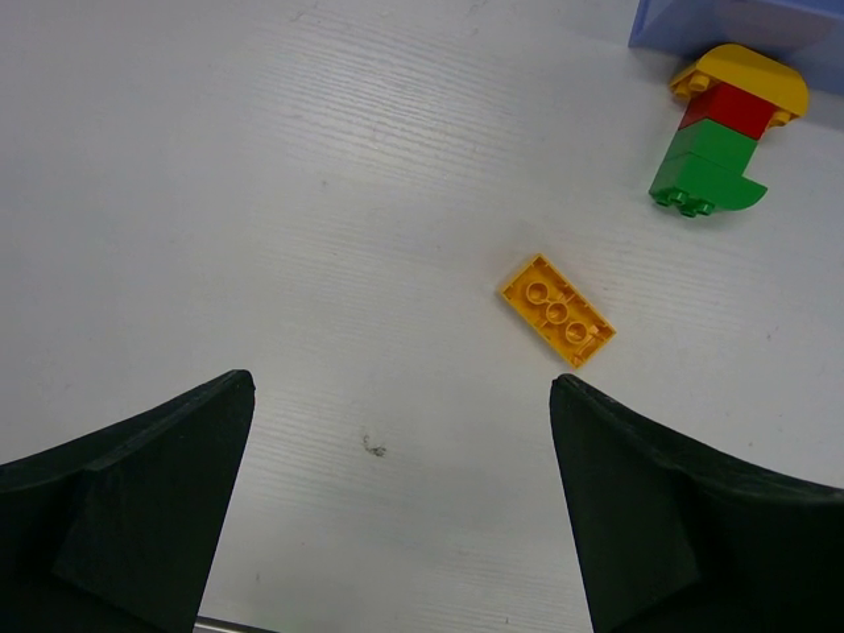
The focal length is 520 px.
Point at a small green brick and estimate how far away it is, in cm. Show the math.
Position in the image: (707, 139)
Opposite edges: (674, 136), (752, 153)
Span in pixels = √((752 − 674)² + (153 − 136)²) = 80 px
Physical span ≈ 4.1 cm
Distance from the camera = focal length × physical span ÷ span in pixels = 520 × 4.1 ÷ 80 = 26.6 cm
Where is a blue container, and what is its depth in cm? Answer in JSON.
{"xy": [795, 32], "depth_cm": 24.2}
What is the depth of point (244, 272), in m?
0.305
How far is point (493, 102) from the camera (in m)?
0.294
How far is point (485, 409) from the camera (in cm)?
31.6
